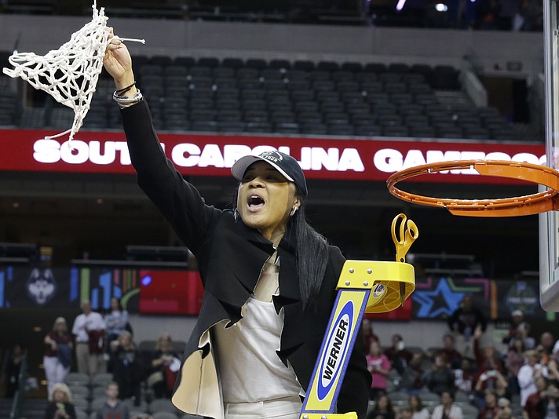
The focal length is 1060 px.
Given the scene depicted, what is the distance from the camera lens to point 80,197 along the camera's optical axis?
21.3 meters

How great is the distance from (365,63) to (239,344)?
23.4m

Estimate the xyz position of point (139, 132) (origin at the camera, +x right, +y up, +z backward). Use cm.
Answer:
(-44, 24, -332)

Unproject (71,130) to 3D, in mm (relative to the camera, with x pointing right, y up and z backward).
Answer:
(-620, 236, -3167)

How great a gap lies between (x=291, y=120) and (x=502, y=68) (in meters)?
7.75

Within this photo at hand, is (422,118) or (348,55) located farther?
(348,55)

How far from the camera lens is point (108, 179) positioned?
20033mm

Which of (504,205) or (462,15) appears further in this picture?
(462,15)

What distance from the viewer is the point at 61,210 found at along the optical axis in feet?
80.3

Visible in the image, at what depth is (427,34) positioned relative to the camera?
26.3 m

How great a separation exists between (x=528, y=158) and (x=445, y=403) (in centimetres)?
714

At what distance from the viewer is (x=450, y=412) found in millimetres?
13502

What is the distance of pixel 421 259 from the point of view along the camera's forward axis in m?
19.9

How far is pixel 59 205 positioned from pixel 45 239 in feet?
5.10

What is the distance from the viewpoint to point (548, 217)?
6.56m

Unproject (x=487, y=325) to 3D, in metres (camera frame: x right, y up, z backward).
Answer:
(3.65, -2.03, -18.59)

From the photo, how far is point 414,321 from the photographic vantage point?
1893 cm

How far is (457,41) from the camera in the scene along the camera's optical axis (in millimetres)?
26239

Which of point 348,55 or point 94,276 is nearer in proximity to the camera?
point 94,276

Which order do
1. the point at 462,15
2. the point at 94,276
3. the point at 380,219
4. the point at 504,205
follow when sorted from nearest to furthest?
the point at 504,205, the point at 94,276, the point at 380,219, the point at 462,15

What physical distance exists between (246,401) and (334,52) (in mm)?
23432

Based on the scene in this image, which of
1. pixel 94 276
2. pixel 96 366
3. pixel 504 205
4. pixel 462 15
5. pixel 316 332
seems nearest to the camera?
pixel 316 332

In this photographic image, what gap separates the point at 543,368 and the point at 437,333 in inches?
184
